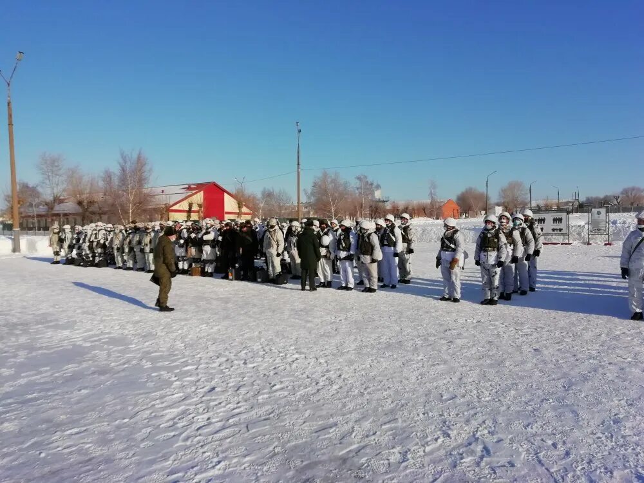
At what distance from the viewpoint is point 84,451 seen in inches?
150

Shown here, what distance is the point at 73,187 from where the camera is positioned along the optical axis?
57.1 metres

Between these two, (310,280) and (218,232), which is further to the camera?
(218,232)

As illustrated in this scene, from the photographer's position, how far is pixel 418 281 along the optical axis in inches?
541

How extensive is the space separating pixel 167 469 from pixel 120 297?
29.5 feet

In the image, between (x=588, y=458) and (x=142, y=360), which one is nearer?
(x=588, y=458)

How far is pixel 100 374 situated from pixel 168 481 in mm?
2905

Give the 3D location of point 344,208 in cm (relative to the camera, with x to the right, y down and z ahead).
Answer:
(385, -547, 7656)

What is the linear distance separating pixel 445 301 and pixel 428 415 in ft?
20.4

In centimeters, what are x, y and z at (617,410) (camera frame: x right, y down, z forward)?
(288, 164, 443)

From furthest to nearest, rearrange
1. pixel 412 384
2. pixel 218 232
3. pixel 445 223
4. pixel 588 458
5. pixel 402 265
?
pixel 218 232 > pixel 402 265 > pixel 445 223 > pixel 412 384 > pixel 588 458

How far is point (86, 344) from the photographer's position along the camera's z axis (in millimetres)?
7145

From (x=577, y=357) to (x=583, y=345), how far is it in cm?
68

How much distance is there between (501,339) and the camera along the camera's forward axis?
7.07m

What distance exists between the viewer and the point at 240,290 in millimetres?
12445

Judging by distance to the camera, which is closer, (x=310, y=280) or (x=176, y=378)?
(x=176, y=378)

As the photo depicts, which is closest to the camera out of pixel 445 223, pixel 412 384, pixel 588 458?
pixel 588 458

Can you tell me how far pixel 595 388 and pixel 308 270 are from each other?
8001mm

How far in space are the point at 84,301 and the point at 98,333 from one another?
149 inches

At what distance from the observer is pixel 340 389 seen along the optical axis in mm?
5078

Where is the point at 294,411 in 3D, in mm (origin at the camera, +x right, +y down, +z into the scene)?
(-271, 1688, 4508)

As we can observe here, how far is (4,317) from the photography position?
30.4 ft

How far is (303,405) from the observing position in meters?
4.66
